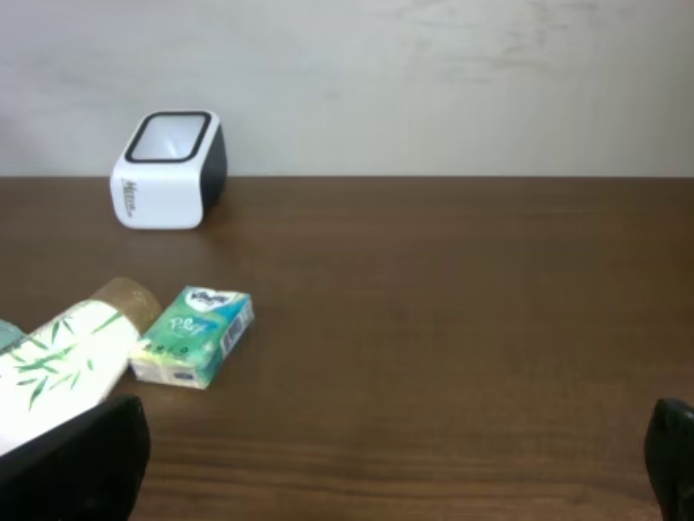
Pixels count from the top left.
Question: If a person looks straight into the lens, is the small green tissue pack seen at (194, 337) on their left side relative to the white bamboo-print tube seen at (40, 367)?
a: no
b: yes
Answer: b

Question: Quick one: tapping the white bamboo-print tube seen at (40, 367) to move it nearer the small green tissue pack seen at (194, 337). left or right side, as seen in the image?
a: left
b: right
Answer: a

